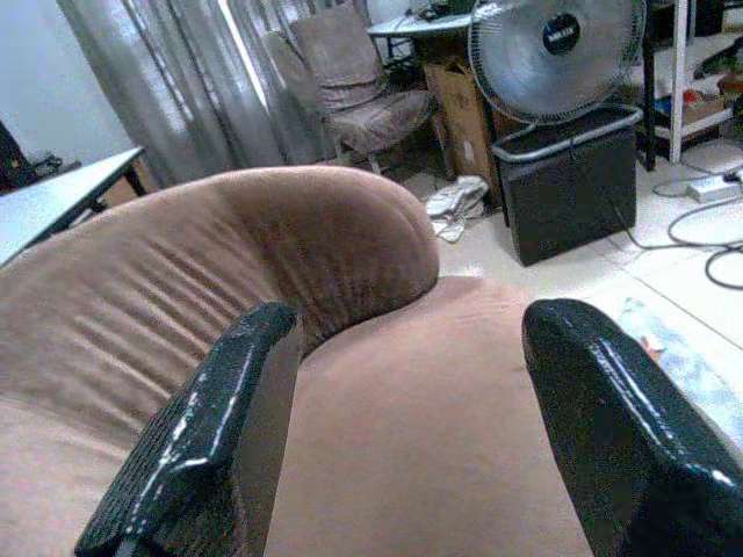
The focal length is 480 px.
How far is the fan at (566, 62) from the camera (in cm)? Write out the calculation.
Physical span ≈ 44.6 cm
Endpoints: (470, 62), (633, 62)
Apparent span = 633 - 470 = 163 px
Distance from the camera = focal length * physical span / apparent span = 480 * 44.6 / 163 = 131.3 cm
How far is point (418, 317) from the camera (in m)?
0.851
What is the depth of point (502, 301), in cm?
81.8
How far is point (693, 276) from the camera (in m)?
1.231
